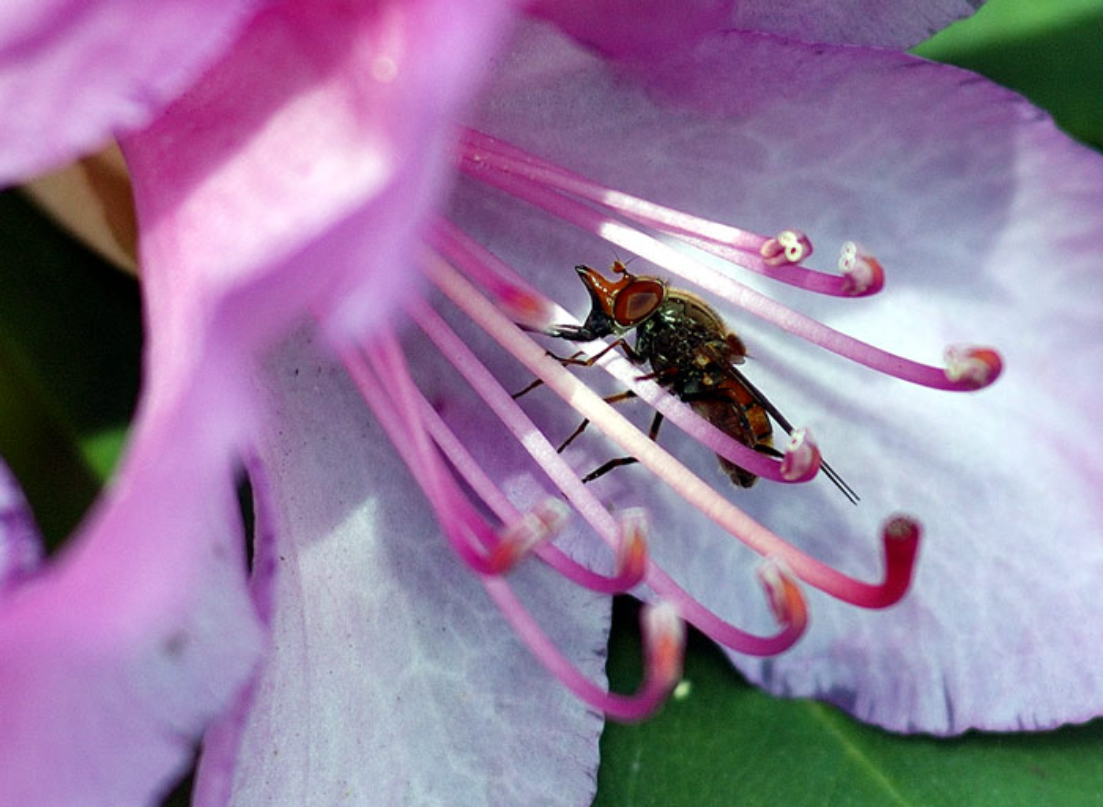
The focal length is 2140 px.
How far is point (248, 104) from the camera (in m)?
0.056
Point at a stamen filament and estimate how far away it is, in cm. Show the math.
Pixel: (725, 282)
Edge pixels: (460, 164), (990, 382)
Size in pixels = √((990 - 460)² + (382 - 164)²) = 573 px
True size ≈ 1.8 cm
Distance from the camera = focal length · true size / size in pixels = 2140 · 1.8 / 573 = 6.7 cm
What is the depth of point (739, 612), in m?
0.072
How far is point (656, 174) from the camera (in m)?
0.071
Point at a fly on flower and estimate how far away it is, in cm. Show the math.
Pixel: (683, 361)
Edge pixels: (575, 270), (856, 500)
Size in pixels = √((856 - 575)² + (500 - 270)²) = 363 px
True size ≈ 1.2 cm
Distance from the camera = focal length · true size / size in pixels = 2140 · 1.2 / 363 = 7.1 cm
